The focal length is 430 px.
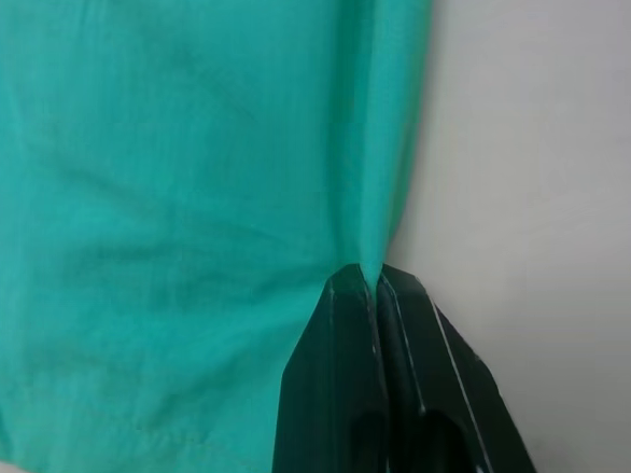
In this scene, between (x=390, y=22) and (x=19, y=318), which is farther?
(x=19, y=318)

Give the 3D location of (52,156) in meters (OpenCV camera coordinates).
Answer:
(-0.070, -0.021, 0.112)

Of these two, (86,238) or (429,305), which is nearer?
(429,305)

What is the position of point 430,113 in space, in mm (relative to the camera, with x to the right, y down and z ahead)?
(25, -27, 92)

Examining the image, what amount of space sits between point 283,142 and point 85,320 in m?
0.073

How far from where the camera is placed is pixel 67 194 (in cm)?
11.2

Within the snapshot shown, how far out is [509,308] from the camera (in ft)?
0.295

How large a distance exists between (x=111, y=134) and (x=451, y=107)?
0.266 ft

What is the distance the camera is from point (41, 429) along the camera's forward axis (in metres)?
0.127

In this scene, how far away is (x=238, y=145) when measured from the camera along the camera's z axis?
3.82 inches

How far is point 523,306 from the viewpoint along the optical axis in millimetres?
89

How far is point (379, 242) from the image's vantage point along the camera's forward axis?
89 mm

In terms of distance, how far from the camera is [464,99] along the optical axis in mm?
91

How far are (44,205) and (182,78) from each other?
0.055 m

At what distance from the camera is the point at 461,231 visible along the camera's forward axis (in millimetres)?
93

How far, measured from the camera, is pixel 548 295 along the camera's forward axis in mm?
88

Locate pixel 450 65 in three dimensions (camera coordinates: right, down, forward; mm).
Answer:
(29, -37, 91)

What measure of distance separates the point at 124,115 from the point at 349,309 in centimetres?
7.4

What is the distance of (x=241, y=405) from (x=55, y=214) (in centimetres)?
7.1

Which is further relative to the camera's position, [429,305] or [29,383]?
[29,383]
